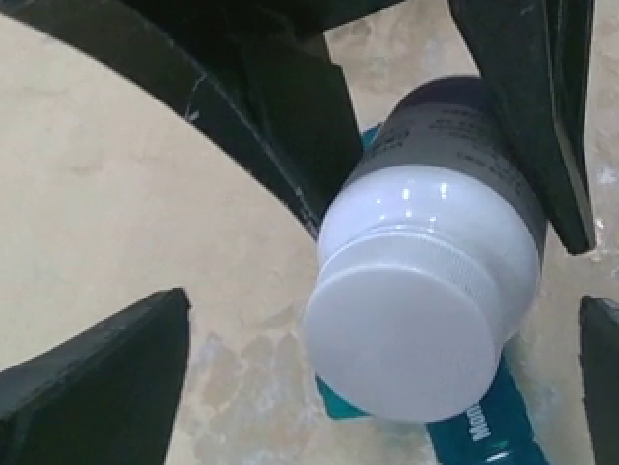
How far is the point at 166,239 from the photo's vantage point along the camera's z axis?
1.452 feet

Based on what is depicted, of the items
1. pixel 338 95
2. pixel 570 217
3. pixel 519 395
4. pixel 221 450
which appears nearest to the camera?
pixel 570 217

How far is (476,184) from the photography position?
155mm

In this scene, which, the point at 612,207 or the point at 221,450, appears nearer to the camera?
the point at 612,207

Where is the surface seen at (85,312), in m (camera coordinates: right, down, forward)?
(-0.120, 0.043, 0.443)

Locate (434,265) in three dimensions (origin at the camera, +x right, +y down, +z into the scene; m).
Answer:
(0.023, 0.006, 0.141)

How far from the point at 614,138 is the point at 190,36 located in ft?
0.827

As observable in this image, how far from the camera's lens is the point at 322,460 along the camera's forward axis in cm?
34.6

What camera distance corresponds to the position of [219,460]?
0.367 m

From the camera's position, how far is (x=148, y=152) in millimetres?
479

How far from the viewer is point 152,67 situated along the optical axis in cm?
16.8

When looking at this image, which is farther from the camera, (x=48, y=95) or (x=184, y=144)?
(x=48, y=95)

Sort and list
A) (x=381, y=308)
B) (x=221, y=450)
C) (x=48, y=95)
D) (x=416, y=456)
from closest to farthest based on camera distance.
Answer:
(x=381, y=308) < (x=416, y=456) < (x=221, y=450) < (x=48, y=95)

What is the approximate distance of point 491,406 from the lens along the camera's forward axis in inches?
11.78

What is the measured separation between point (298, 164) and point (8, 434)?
0.352 ft

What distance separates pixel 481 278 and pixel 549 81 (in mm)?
44

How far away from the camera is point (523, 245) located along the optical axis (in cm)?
15.7

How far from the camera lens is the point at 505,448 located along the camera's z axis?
11.41 inches

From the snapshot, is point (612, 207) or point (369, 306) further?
point (612, 207)

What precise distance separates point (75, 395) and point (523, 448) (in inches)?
8.76

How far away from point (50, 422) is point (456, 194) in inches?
3.46

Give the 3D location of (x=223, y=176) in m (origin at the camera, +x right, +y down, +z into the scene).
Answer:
(-0.047, -0.032, 0.446)
